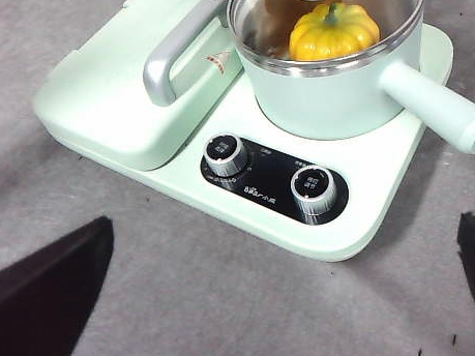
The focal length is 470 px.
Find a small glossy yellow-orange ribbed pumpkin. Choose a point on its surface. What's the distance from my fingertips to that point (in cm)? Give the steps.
Where the fingertips would meet: pixel (288, 230), depth ~ 12.3 cm
Small glossy yellow-orange ribbed pumpkin: pixel (339, 29), depth ~ 39.7 cm
Forward = object depth - fingertip depth = 39.7 - 12.3 = 27.4 cm
Right of the fingertips ~ 4.6 cm
Down from the fingertips ~ -10.6 cm
Straight-line distance = sqrt(forward**2 + right**2 + down**2) = sqrt(27.4**2 + 4.6**2 + (-10.6)**2) = 29.7 cm
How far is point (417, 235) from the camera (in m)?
0.385
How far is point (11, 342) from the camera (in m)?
0.085
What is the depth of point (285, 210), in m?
0.360
